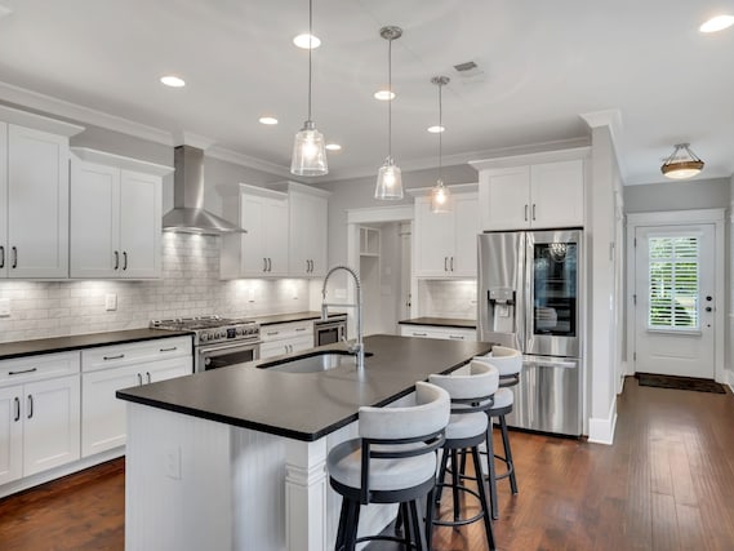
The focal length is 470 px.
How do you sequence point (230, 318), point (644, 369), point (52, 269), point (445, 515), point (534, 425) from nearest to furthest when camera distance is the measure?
point (445, 515), point (52, 269), point (534, 425), point (230, 318), point (644, 369)

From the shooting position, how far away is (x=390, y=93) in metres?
3.47

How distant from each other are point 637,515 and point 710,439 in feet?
6.43

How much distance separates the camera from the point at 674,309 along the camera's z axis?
6.42 meters

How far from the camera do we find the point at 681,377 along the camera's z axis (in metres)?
6.41

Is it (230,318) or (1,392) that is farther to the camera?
(230,318)

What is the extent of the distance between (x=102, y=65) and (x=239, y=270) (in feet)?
7.76

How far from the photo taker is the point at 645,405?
16.9 feet

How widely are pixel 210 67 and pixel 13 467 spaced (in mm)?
2855

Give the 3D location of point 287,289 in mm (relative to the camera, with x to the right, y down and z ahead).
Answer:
(-1012, 180, 5974)

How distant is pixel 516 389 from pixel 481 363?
2030 millimetres

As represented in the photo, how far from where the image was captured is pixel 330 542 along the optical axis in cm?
228

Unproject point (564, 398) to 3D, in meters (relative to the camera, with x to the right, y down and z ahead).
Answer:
(1.76, 1.09, 4.12)

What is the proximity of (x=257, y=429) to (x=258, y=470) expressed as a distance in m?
0.47

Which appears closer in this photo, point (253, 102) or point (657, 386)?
point (253, 102)

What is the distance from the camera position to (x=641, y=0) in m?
2.26

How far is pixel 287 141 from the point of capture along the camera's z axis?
4800 millimetres

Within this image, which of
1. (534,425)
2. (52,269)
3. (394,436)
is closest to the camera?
(394,436)

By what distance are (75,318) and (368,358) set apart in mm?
2609

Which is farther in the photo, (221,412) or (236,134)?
(236,134)

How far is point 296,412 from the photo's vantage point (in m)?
1.71

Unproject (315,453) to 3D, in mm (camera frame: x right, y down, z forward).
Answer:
(-173, 600, 1581)

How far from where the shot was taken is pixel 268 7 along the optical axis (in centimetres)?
239
